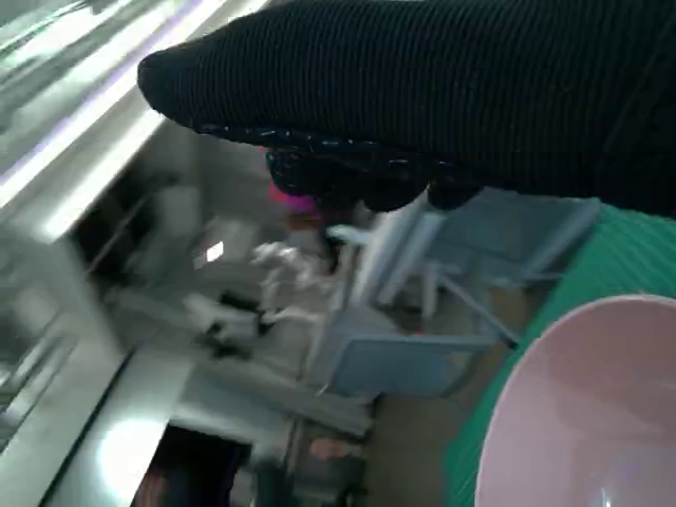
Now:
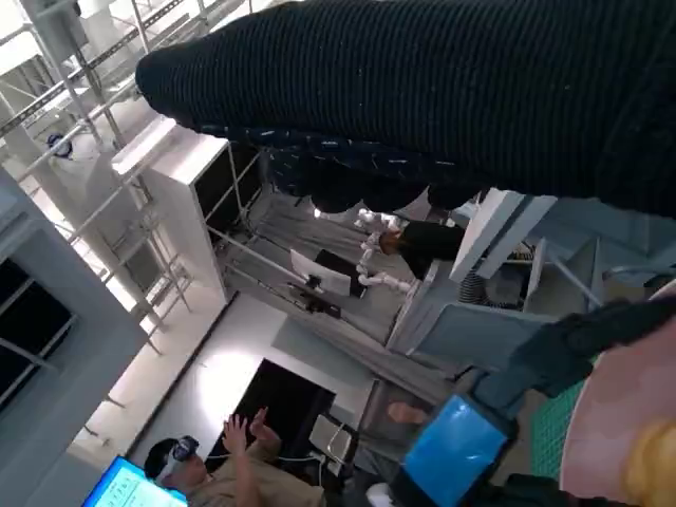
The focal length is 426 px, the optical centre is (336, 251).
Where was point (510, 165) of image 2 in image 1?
on the gripper
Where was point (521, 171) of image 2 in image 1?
on the gripper
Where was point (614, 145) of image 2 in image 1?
on the gripper
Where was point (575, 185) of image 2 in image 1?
on the gripper
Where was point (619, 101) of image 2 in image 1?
on the gripper
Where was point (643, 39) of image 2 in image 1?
on the gripper
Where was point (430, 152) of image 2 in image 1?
on the gripper
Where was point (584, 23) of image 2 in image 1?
on the gripper
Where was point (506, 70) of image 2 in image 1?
on the gripper
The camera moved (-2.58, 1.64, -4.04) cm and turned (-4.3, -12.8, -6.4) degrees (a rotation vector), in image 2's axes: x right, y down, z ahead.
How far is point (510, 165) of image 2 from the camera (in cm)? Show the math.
Same point in image 1: it moves with the camera, so can't triangulate
Estimated depth ≈ 7.6 cm
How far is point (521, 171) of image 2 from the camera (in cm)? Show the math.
Same point in image 1: it moves with the camera, so can't triangulate
Estimated depth ≈ 7.6 cm
